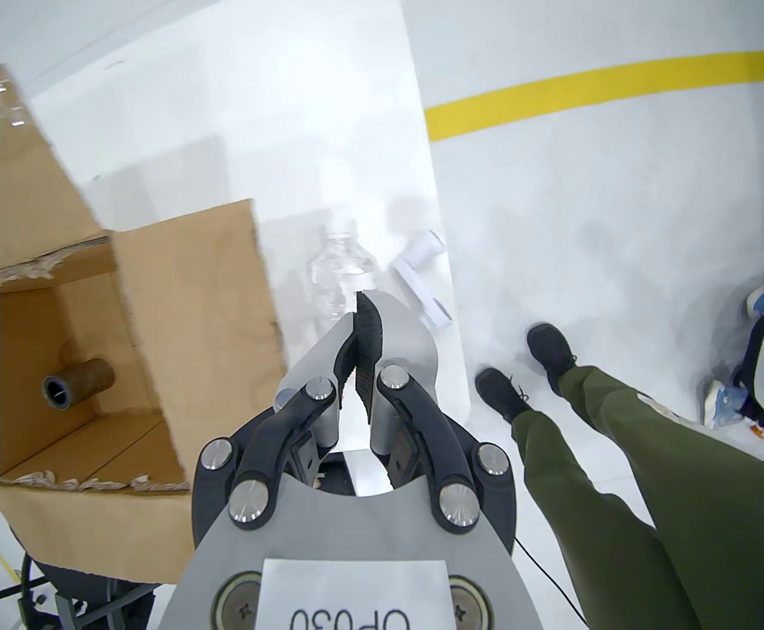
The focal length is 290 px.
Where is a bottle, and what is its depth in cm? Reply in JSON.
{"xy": [341, 272], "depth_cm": 35.9}
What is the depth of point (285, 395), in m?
0.087
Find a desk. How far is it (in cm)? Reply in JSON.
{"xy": [268, 136], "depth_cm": 33.5}
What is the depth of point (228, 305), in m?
0.206
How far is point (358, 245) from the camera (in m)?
0.351
